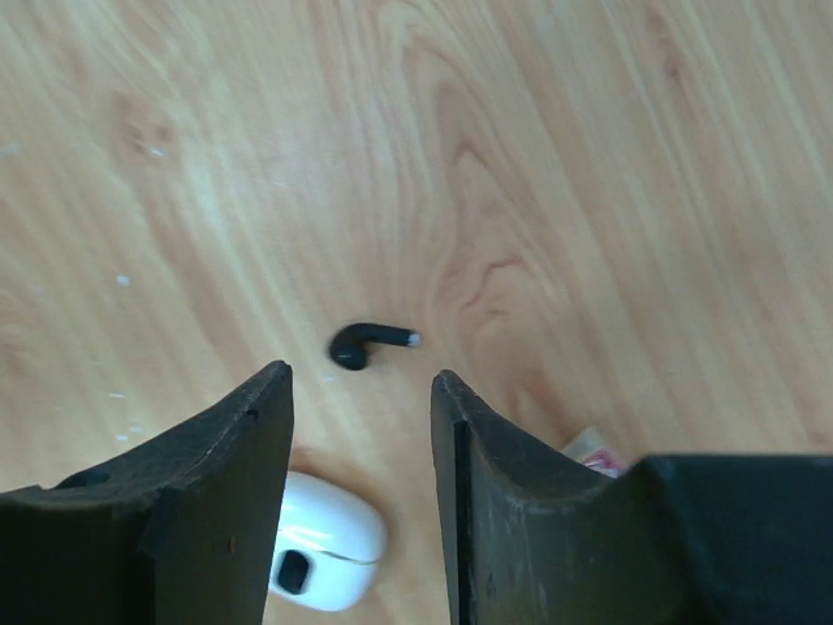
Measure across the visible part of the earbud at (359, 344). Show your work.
Physical size: about 2.6 cm
Edges: (331, 357), (399, 328)
Size in the image = sqrt((399 - 331)^2 + (357 - 328)^2) = 74 px
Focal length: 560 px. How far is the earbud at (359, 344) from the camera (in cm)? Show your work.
Distance = focal length * physical size / size in the image = 560 * 2.6 / 74 = 19.7 cm
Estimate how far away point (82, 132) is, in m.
0.210
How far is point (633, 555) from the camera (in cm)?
3.7
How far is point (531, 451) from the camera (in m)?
0.087
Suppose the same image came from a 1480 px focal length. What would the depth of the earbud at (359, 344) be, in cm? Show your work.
Distance = focal length * physical size / size in the image = 1480 * 2.6 / 74 = 52.0 cm
